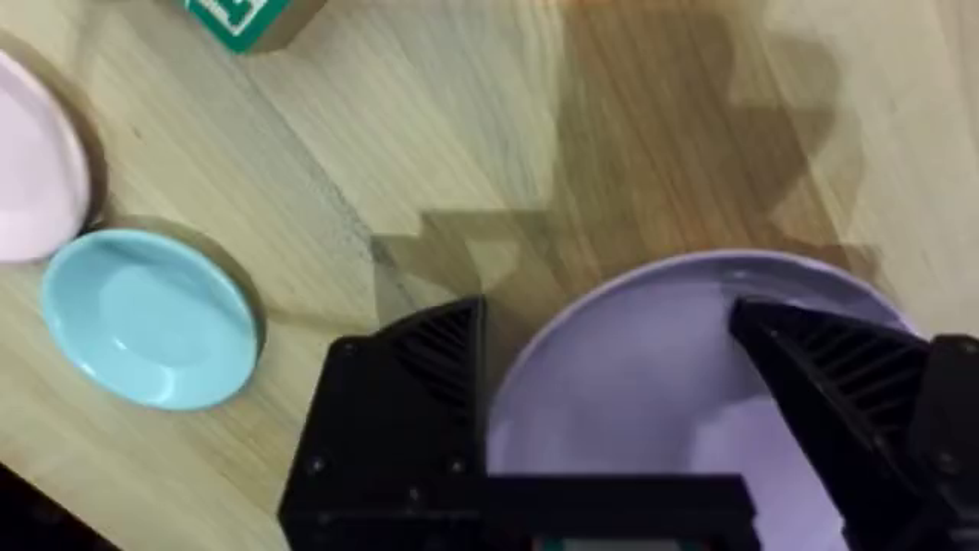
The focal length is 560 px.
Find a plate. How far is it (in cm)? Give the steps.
Position in the image: (147, 311)
Edges: (48, 268), (252, 369)
Size in the image = √((252 − 48)² + (369 − 268)²) = 228 px
Physical size ≈ 8.3 cm
Distance from the camera = focal length × physical size ÷ size in the image = 560 × 8.3 ÷ 228 = 20.4 cm
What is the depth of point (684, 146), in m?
0.187
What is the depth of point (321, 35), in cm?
17.8
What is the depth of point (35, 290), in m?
0.222
